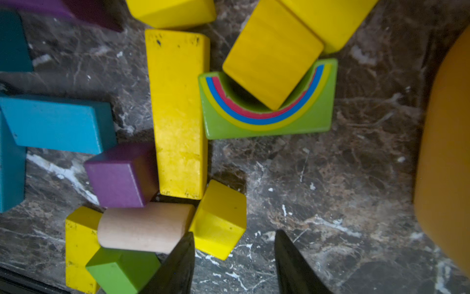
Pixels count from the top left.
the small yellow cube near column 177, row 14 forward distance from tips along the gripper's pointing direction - 2.2 cm
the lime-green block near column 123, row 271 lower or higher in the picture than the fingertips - lower
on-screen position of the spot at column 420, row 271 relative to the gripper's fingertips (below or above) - below
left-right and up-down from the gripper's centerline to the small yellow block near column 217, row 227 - 1.0 cm left / 0.3 cm up
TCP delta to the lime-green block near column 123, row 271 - 8.3 cm left / 4.5 cm down / 0.7 cm forward
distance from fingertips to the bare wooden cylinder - 5.8 cm
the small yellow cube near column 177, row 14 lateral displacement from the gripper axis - 2.5 cm left
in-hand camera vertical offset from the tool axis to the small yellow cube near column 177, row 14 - 10.3 cm up
